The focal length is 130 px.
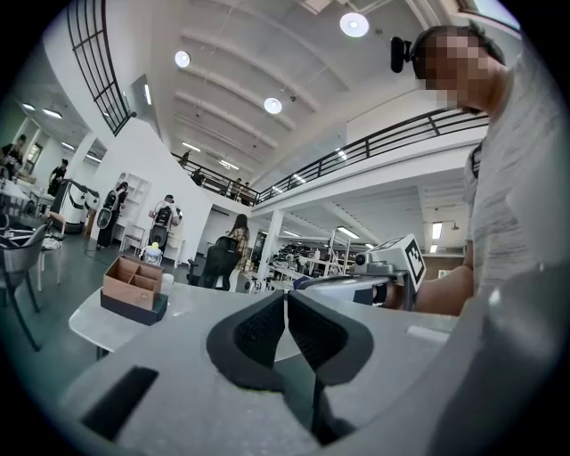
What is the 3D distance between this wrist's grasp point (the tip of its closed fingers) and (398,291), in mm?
136

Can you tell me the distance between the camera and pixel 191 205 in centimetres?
345.1

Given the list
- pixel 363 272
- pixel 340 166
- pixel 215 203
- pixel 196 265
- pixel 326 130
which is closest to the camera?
pixel 363 272

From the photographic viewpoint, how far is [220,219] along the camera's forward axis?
5544 mm

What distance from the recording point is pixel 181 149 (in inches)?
188.69

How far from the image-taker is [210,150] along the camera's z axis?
5502mm

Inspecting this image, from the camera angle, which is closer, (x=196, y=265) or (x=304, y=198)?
(x=196, y=265)

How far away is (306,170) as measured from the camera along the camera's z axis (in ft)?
12.614

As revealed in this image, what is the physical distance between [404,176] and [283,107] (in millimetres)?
4418

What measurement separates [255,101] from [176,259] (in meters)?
5.316

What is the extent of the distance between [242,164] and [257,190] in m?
1.629

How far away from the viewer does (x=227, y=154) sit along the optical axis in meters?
6.001

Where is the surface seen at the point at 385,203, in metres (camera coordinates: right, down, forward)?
(2.168, -0.440, 2.542)

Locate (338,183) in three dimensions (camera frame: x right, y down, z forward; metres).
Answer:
(0.971, -0.731, 2.327)

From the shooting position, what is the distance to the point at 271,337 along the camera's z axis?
0.080 m

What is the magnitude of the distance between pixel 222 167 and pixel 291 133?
12.559ft

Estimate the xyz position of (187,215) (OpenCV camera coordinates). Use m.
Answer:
(-2.823, -0.219, 3.356)

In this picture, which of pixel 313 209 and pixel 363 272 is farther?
pixel 313 209

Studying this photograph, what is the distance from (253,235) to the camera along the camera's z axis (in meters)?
6.272

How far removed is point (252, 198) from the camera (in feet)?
20.402

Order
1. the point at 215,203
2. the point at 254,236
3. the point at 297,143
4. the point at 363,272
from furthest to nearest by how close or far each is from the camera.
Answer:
the point at 254,236 > the point at 215,203 > the point at 297,143 > the point at 363,272

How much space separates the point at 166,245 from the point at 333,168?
4776mm

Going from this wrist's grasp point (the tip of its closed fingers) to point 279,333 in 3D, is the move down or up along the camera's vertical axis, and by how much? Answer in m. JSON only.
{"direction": "down", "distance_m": 0.037}

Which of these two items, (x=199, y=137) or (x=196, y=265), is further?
(x=199, y=137)

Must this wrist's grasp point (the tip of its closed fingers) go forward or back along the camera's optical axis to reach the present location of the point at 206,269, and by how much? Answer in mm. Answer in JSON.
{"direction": "forward", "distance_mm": 1409}

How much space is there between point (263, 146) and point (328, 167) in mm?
3959

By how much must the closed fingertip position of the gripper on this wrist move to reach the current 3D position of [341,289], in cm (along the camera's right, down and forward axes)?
(4.7, 1.2, 1.0)
